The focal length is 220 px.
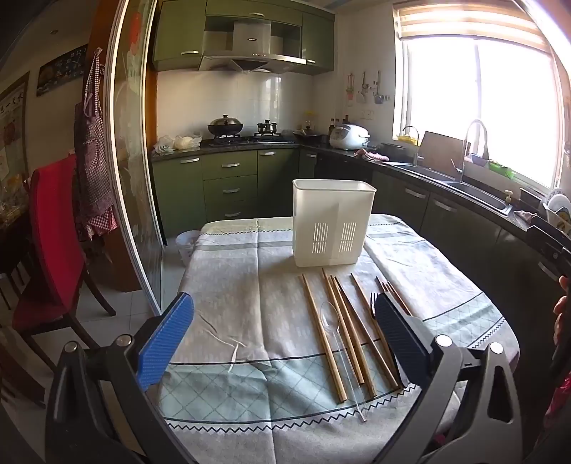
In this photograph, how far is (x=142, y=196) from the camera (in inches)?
46.05

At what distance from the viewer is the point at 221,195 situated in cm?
177.7

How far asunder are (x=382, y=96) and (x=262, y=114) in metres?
1.24

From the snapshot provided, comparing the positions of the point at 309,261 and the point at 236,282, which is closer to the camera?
the point at 236,282

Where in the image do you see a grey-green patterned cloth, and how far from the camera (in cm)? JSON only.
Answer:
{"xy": [228, 271], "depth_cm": 40.4}

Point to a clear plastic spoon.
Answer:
[334,330]

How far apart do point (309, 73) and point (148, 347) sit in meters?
2.71

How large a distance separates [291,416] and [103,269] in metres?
1.94

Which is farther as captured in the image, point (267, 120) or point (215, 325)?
point (267, 120)

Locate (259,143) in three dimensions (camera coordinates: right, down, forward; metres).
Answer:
(-0.205, -0.759, 1.729)

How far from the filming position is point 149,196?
1391 mm

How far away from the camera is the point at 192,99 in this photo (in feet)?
5.64

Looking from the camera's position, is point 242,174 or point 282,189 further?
point 282,189

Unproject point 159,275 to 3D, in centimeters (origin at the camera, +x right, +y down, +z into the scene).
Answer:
(-83.3, 27.7, 129.2)

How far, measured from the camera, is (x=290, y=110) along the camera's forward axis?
2.20 m

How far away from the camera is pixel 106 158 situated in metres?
0.58

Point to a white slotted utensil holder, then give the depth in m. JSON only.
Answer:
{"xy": [334, 223], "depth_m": 0.377}

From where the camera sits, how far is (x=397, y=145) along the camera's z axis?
56.15 inches

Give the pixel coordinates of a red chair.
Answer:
(54, 250)

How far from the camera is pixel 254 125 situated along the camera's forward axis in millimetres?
2107

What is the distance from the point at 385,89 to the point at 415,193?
46.23 inches
